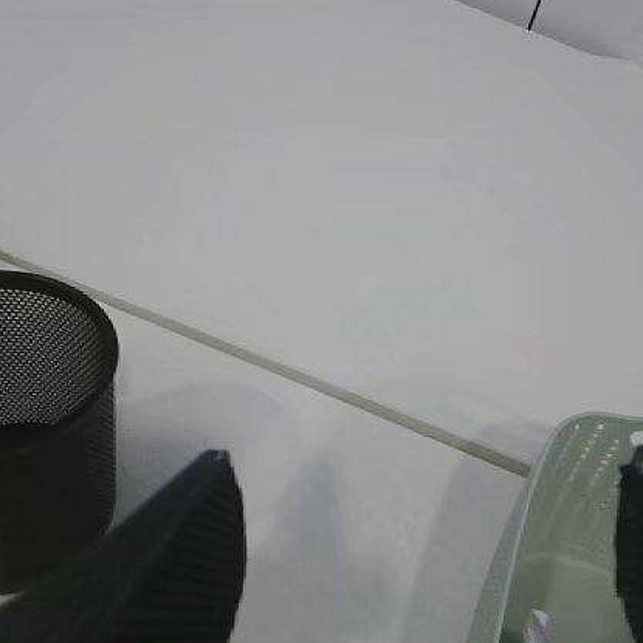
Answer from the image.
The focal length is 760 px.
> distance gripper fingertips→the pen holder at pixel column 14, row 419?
Right now, the pen holder at pixel column 14, row 419 is 30.0 centimetres from the gripper tips.
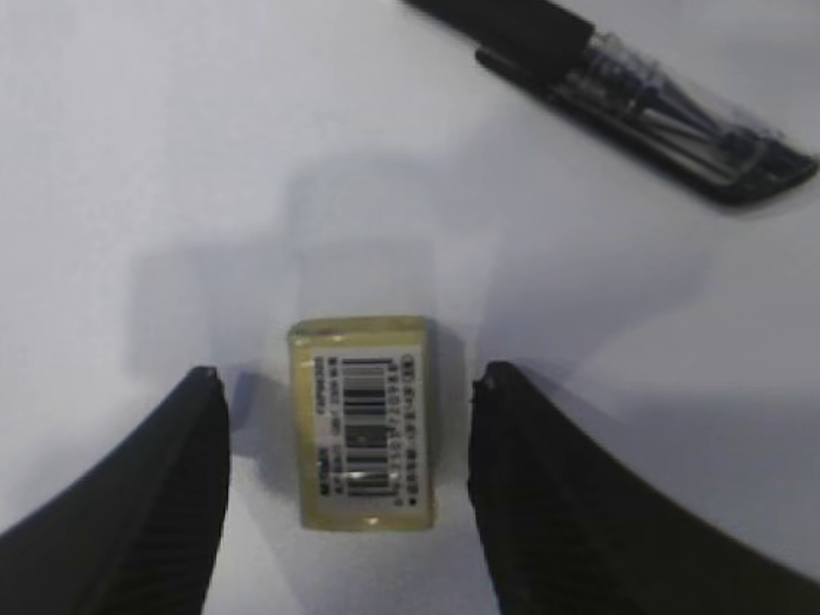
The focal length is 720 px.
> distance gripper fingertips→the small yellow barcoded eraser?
Right now, the small yellow barcoded eraser is 1.1 centimetres from the gripper tips.
